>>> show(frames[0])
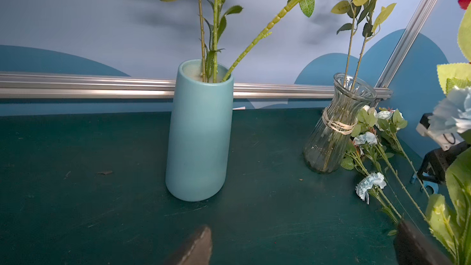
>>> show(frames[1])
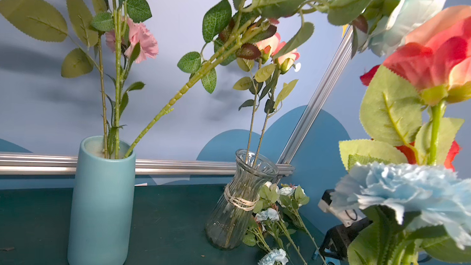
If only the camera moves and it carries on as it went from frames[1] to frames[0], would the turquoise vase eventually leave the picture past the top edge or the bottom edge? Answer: The top edge.
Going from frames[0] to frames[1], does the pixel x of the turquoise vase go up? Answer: No.
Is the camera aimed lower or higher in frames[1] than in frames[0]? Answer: Higher.
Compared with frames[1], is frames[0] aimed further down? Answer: Yes.
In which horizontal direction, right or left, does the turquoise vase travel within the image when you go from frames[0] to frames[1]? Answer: Left.
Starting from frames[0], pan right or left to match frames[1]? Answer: Right.
